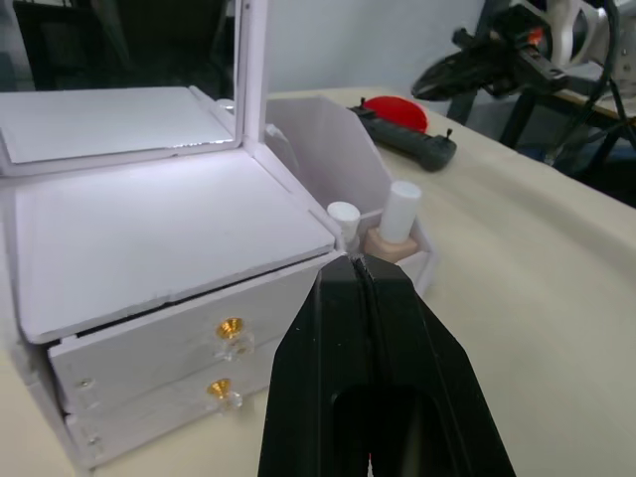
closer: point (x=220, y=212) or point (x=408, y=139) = Point (x=220, y=212).
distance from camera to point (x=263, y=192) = 0.26m.
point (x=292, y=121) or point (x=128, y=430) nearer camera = Point (x=128, y=430).
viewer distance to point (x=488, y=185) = 0.59m.
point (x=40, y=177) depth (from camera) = 0.24m.
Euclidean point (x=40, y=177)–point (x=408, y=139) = 0.48m.
